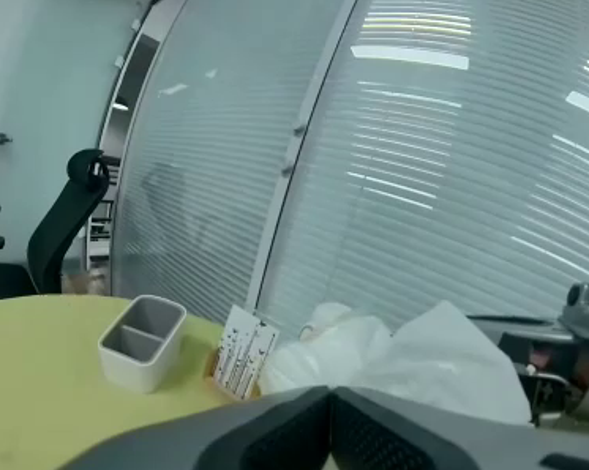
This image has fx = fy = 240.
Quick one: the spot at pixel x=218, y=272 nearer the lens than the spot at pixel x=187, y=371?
No.
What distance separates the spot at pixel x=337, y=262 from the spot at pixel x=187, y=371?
0.347 m.
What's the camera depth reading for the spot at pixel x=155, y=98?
0.923 m.
